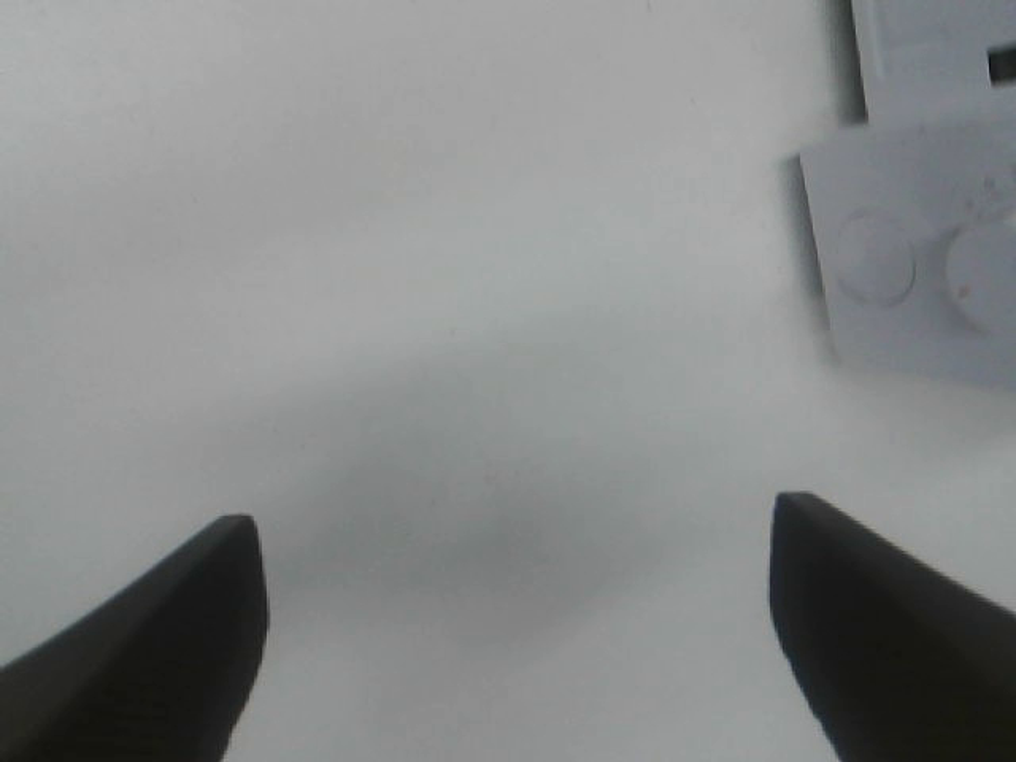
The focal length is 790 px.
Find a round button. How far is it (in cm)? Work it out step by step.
Position in the image: (877, 269)
Edges: (875, 213), (875, 304)
Size in the image = 304 − 213 = 91 px
True size ≈ 3.3 cm
Distance from the camera = focal length × true size ÷ size in the image = 790 × 3.3 ÷ 91 = 28.6 cm
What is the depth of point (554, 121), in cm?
28.5
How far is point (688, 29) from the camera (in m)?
0.298
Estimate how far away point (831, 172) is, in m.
0.289
